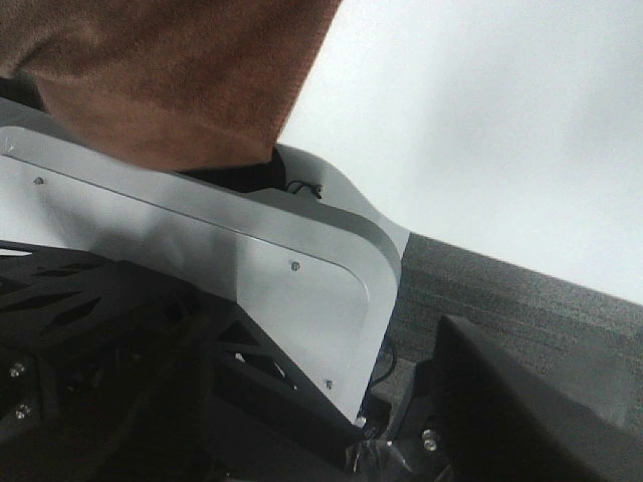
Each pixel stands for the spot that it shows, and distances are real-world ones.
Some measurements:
Prompt: Checking: how far is the point at (602, 260) from the point at (340, 112)?
Response: ~5.5 in.

Prompt: Determine whether the point at (35, 77) is located at a distance greater than 5 in from the camera.
Response: Yes.

Prompt: how far is it the point at (23, 38) to the point at (35, 77)
Response: ~0.9 in.

Prompt: Need depth of the point at (159, 98) from the camera.
Response: ~9.8 in.

Prompt: How far is the point at (441, 407) from me, looking through this camera?
Response: ~4.5 in.

